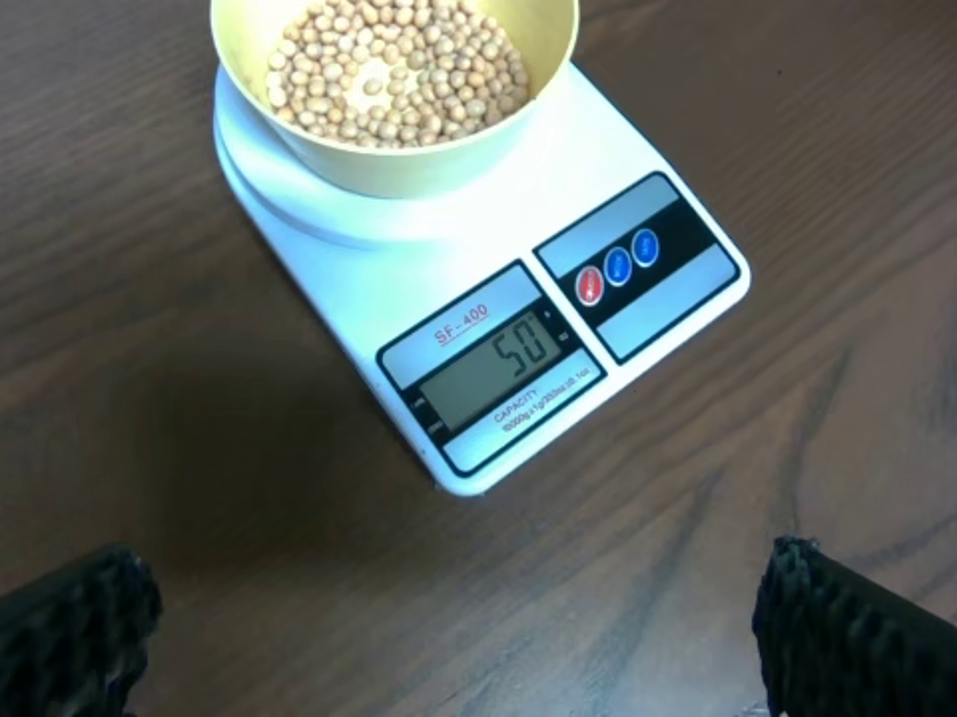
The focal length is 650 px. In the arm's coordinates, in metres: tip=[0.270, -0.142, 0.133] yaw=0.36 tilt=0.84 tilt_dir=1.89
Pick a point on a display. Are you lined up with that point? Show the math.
Display: at (517, 351)
Where the gripper would land, going straight down: (441, 606)
Gap right in the picture ≈ 0.027 m
Gap up in the picture ≈ 0.088 m
Picture right, in the arm's axes = (cos(yaw), sin(yaw)) = (cos(0.36), sin(0.36)) = (0.936, 0.352)
Picture up, in the arm's axes = (-sin(yaw), cos(yaw)) = (-0.352, 0.936)
Move = gap right · picture right + gap up · picture up = 0.027 · (0.936, 0.352) + 0.088 · (-0.352, 0.936) = (-0.006, 0.092) m
Goal = tip + move = (0.270, -0.142) + (-0.006, 0.092) = (0.264, -0.050) m
Distance to move = √((-0.006)² + 0.092²) = 0.092 m
Lined up (within 0.02 m)? 0.092 ≥ 0.02, so no
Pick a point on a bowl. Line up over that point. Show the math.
Bowl: at (423, 170)
Where the gripper would land, going straight down: (441, 606)
Gap right in the picture ≈ -0.008 m
Gap up in the picture ≈ 0.134 m
Picture right, in the arm's axes = (cos(yaw), sin(yaw)) = (cos(0.36), sin(0.36)) = (0.936, 0.352)
Picture up, in the arm's axes = (-sin(yaw), cos(yaw)) = (-0.352, 0.936)
Move = gap right · picture right + gap up · picture up = -0.008 · (0.936, 0.352) + 0.134 · (-0.352, 0.936) = (-0.055, 0.123) m
Goal = tip + move = (0.270, -0.142) + (-0.055, 0.123) = (0.215, -0.019) m
Distance to move = √((-0.055)² + 0.123²) = 0.135 m
Lined up before the move (within 0.02 m)? 0.135 ≥ 0.02, so no
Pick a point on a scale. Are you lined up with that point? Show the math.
Scale: at (507, 291)
Where the gripper would land, going straight down: (441, 606)
Gap right in the picture ≈ 0.023 m
Gap up in the picture ≈ 0.111 m
Picture right, in the arm's axes = (cos(yaw), sin(yaw)) = (cos(0.36), sin(0.36)) = (0.936, 0.352)
Picture up, in the arm's axes = (-sin(yaw), cos(yaw)) = (-0.352, 0.936)
Move = gap right · picture right + gap up · picture up = 0.023 · (0.936, 0.352) + 0.111 · (-0.352, 0.936) = (-0.018, 0.112) m
Goal = tip + move = (0.270, -0.142) + (-0.018, 0.112) = (0.252, -0.030) m
Distance to move = √((-0.018)² + 0.112²) = 0.113 m
Lined up (within 0.02 m)? 0.113 ≥ 0.02, so no
